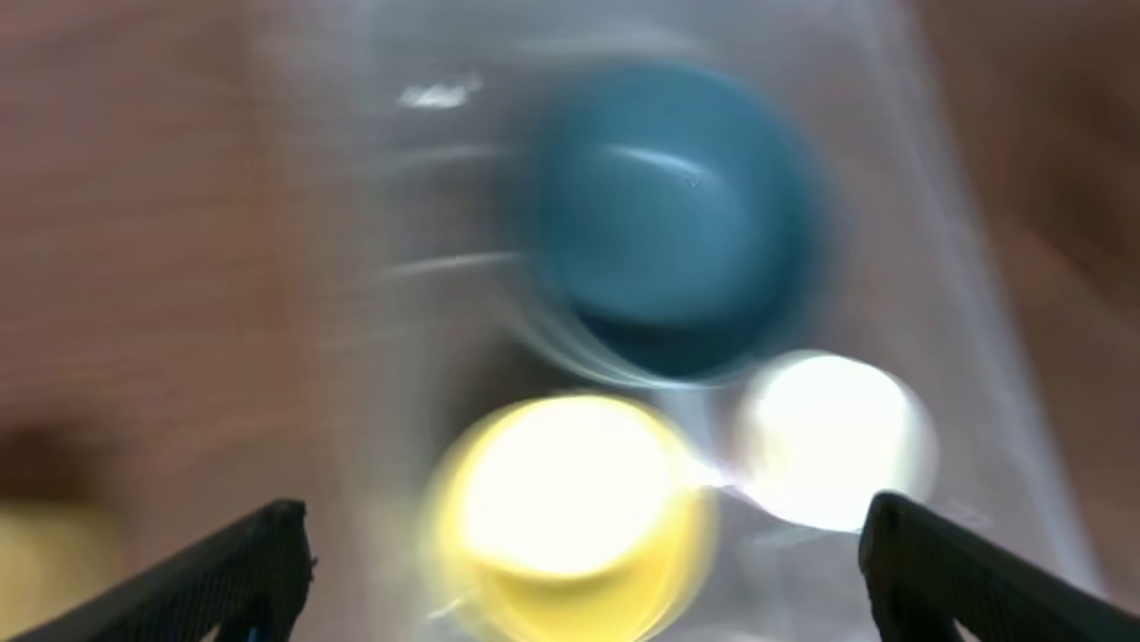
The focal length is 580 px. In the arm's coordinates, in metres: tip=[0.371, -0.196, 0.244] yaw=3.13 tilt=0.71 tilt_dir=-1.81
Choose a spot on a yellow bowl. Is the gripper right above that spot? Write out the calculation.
Yellow bowl: pixel (615, 605)
Where the gripper would land: (494, 481)
Gap right in the image ≈ 0.064 m
Gap up in the image ≈ -0.060 m
Image right, in the arm's axes = (cos(yaw), sin(yaw)) = (cos(3.13), sin(3.13)) = (-1.000, 0.012)
Image up, in the arm's axes = (-sin(yaw), cos(yaw)) = (-0.012, -1.000)
Move = gap right × image right + gap up × image up = 0.064 × (-1.000, 0.012) + (-0.060) × (-0.012, -1.000) = (-0.063, 0.061) m
Target = tip + move = (0.371, -0.196) + (-0.063, 0.061) = (0.308, -0.135) m
Distance to move = √((-0.063)² + 0.061²) = 0.088 m
Lined up (within 0.02 m)? 0.088 ≥ 0.02, so no
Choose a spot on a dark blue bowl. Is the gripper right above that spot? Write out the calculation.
Dark blue bowl: pixel (674, 216)
Where the gripper would land: (494, 481)
Gap right in the image ≈ 0.103 m
Gap up in the image ≈ 0.157 m
Image right, in the arm's axes = (cos(yaw), sin(yaw)) = (cos(3.13), sin(3.13)) = (-1.000, 0.012)
Image up, in the arm's axes = (-sin(yaw), cos(yaw)) = (-0.012, -1.000)
Move = gap right × image right + gap up × image up = 0.103 × (-1.000, 0.012) + 0.157 × (-0.012, -1.000) = (-0.105, -0.156) m
Target = tip + move = (0.371, -0.196) + (-0.105, -0.156) = (0.266, -0.352) m
Distance to move = √((-0.105)² + (-0.156)²) = 0.188 m
Lined up (within 0.02 m)? 0.188 ≥ 0.02, so no
